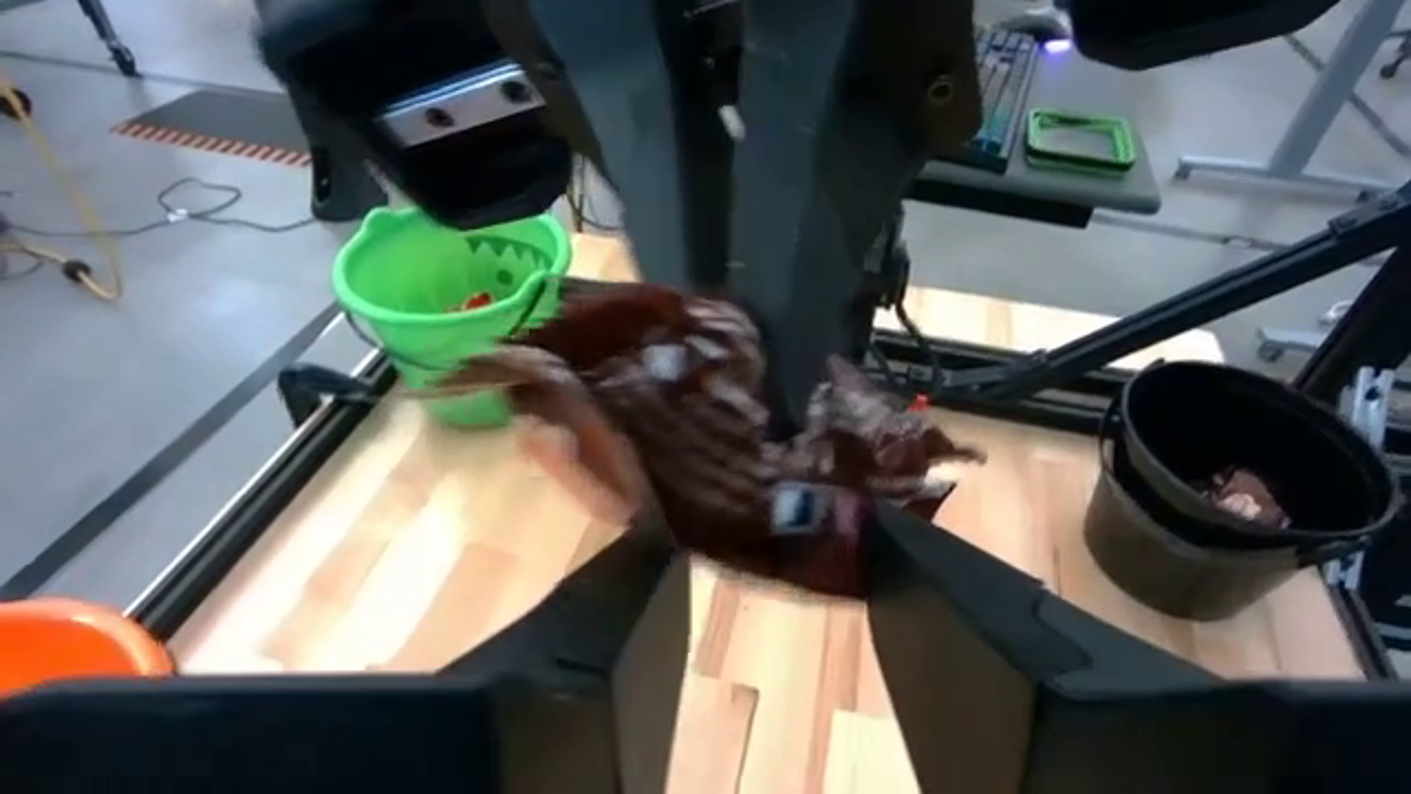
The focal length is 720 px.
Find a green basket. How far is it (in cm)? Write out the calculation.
Pixel: (413, 265)
Endpoints: (353, 323), (546, 217)
Size in pixels = √((546 - 353)² + (323 - 217)²) = 220 px
Actual size ≈ 16.9 cm
Depth = focal length · actual size / size in pixels = 720 · 16.9 / 220 = 55.3 cm
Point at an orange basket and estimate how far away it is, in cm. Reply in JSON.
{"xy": [71, 638], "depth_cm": 30.6}
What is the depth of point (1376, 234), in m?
0.446
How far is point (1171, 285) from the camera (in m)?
2.296
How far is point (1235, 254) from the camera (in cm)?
243.6
